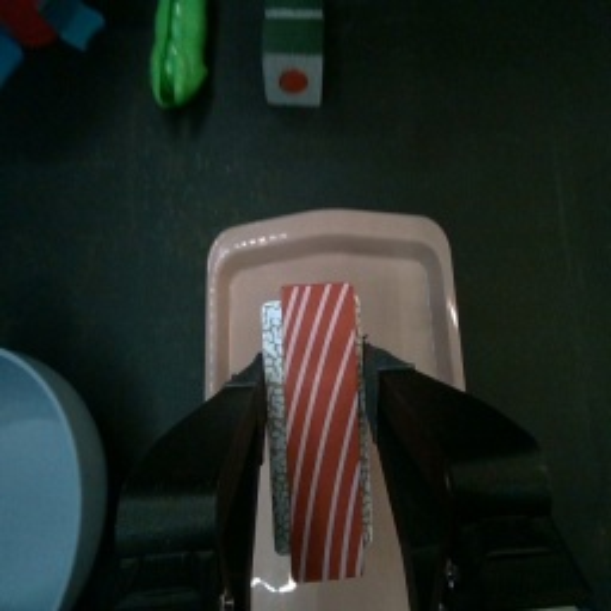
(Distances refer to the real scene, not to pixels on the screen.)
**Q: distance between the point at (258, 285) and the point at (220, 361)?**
4.2 centimetres.

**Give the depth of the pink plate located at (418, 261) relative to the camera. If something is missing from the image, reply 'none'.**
23.6 centimetres.

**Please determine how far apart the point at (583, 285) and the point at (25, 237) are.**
35.9 centimetres.

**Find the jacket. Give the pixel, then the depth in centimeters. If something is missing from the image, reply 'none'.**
none

